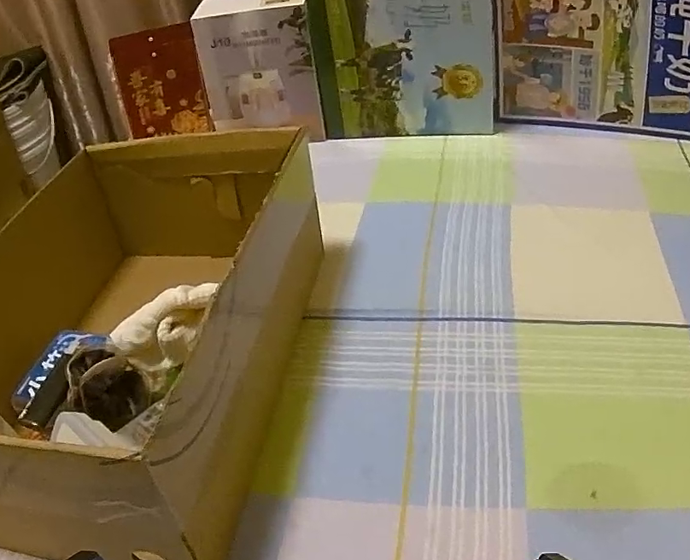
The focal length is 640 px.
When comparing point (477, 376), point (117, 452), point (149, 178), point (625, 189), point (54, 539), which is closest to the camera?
point (117, 452)

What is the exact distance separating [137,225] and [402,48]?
1.160 ft

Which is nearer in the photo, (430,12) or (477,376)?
(477,376)

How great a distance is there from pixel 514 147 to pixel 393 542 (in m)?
0.521

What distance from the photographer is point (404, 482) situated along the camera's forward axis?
1.257ft

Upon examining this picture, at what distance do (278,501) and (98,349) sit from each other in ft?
0.581

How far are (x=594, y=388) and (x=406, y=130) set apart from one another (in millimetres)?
434

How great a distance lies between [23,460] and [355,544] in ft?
0.639

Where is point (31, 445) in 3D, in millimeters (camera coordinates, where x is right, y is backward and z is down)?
(-147, -265, 72)

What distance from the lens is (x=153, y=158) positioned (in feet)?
1.791

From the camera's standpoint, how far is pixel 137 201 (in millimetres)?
578

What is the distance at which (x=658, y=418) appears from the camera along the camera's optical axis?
1.318ft

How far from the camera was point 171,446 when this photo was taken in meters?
0.279

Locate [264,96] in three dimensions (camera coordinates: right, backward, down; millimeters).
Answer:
(-94, -749, -224)

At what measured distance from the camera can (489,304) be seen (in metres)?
0.514

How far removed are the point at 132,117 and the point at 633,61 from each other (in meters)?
0.617

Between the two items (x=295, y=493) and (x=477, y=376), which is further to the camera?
(x=477, y=376)

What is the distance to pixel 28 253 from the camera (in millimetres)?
477

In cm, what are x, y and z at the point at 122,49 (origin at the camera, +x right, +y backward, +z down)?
(-26.3, -71.4, -29.2)

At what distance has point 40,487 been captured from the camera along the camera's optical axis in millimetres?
288

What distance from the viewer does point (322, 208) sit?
2.149ft

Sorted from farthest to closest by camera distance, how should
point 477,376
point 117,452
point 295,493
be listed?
point 477,376, point 295,493, point 117,452

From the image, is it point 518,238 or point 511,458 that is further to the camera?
point 518,238
